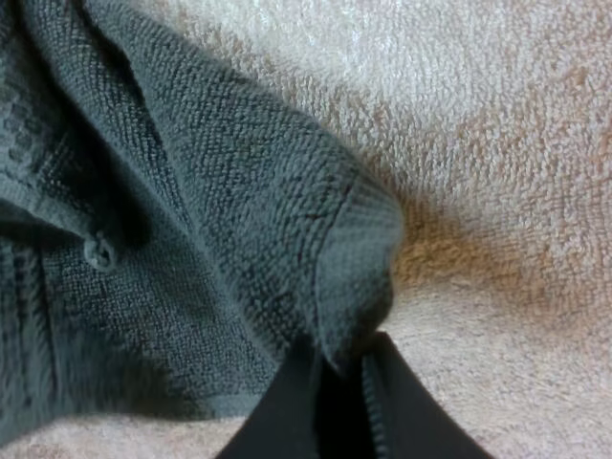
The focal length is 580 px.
Would you say the spot at (556, 249) sits under 10 centimetres away from the camera?
no
What's the distance from my viewpoint to the spot at (592, 163) in cm? Just the number.
17.1
Could you estimate how far the spot at (448, 98) is from the camera in cm? Just the number.
18.1
I'm wondering how far the spot at (448, 203) is from the spot at (38, 196). Use cm. Just the number.
11.9
Find the distance between the spot at (564, 218) and the camera. Use cm. Just the number.
17.5
How far is the spot at (564, 218) located from the spot at (448, 98) in cm? Just the number.
5.0
For this image, determine the depth of the spot at (38, 196). Use cm. Just the number.
15.7
Where along the depth axis is the spot at (448, 203), counting from the camera in cm? Just the number.
18.4
